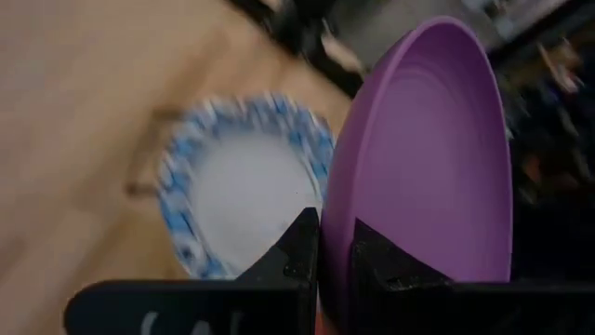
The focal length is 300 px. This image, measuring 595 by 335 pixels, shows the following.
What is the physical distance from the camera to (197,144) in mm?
238

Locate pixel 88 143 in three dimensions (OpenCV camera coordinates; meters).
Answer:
(-0.271, -0.035, 0.384)

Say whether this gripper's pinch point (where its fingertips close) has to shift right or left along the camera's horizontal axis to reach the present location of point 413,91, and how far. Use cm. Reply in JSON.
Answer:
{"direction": "right", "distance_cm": 4.5}

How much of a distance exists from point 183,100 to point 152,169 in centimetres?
13.9

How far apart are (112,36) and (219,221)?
0.403 m

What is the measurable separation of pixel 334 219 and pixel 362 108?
0.114ft

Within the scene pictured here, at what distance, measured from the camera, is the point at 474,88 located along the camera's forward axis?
17.0 cm

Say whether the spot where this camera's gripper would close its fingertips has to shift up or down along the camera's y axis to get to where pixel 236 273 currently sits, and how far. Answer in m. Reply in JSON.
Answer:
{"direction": "down", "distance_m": 0.064}

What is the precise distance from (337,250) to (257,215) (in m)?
0.206

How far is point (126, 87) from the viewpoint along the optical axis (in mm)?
448

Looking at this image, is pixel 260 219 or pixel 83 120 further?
pixel 83 120

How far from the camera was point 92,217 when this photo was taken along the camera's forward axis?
1.151 feet

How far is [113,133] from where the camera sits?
0.408 metres

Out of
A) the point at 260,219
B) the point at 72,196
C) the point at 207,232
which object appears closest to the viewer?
the point at 207,232

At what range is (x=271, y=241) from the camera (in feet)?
0.921

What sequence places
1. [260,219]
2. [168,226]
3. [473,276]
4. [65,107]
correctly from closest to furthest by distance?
[473,276] → [168,226] → [260,219] → [65,107]

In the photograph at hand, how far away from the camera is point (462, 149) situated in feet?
0.605

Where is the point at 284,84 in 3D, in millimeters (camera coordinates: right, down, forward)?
(-32, -190, 662)

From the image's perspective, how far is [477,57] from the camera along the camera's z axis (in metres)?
0.155

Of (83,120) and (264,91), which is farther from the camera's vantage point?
(264,91)

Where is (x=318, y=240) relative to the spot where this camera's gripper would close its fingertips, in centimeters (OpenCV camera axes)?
(-0.5, 0.0, -2.7)

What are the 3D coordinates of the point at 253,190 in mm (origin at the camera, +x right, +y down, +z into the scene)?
(-44, 19, 286)

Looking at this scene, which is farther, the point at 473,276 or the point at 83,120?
the point at 83,120

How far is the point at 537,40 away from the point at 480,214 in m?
0.546

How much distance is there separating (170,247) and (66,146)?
7.03 inches

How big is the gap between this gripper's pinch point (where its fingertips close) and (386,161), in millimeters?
46

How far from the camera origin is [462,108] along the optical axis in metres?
0.175
